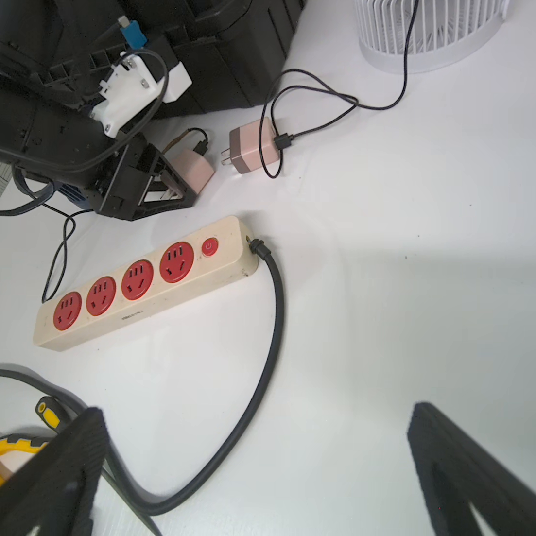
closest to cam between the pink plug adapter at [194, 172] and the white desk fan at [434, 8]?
Going with the white desk fan.
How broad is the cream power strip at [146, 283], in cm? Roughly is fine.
About 5 cm.
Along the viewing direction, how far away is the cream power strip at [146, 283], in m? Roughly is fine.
Roughly 0.30 m from the viewpoint.
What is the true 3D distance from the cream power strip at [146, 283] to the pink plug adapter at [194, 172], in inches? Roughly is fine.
About 5 in apart.
